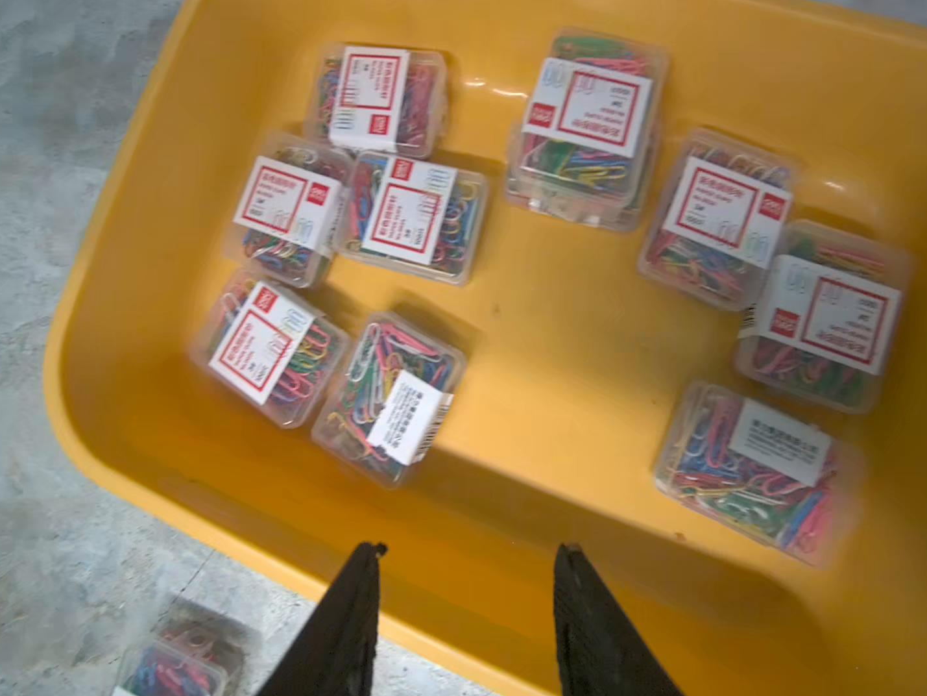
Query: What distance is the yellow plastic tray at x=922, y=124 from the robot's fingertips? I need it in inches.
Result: Roughly 9.4 in.
